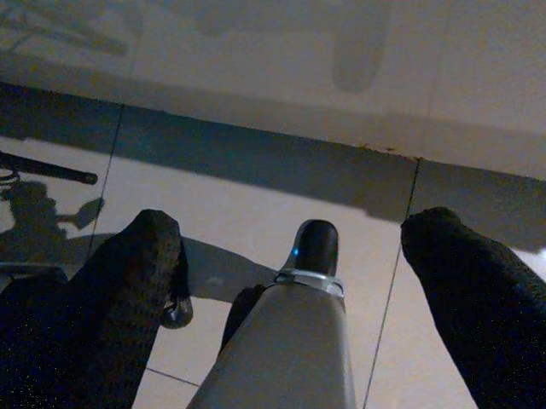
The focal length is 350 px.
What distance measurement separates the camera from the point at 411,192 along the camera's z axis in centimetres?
57.2

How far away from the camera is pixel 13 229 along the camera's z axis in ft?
2.360

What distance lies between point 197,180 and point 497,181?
0.513m

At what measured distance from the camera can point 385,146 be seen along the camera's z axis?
53.5cm

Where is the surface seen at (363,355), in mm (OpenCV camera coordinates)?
(150, 261, 569)

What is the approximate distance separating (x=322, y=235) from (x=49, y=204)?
567mm

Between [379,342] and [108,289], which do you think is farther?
[379,342]

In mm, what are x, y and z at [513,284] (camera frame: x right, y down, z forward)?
(45, 16, 64)

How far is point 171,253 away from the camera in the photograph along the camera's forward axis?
0.093 m

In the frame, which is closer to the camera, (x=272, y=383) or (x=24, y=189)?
(x=272, y=383)

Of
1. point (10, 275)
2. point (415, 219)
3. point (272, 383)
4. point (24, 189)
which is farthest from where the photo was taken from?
point (24, 189)

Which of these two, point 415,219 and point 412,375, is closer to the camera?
point 415,219

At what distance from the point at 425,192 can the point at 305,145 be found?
0.216 m

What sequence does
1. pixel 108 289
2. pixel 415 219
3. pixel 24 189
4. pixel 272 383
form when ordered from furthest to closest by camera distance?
pixel 24 189, pixel 272 383, pixel 415 219, pixel 108 289

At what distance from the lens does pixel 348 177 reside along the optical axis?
59.0 cm

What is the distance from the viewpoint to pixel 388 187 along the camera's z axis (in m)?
0.578

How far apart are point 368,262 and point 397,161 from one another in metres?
0.178

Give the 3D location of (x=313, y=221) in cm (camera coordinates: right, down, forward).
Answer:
(6.8, 3.8, 58.8)

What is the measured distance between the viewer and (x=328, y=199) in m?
0.595

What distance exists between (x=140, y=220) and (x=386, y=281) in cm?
54.1

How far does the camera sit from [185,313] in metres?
0.598

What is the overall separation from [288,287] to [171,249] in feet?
0.541

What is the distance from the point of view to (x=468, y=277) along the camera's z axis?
0.072m
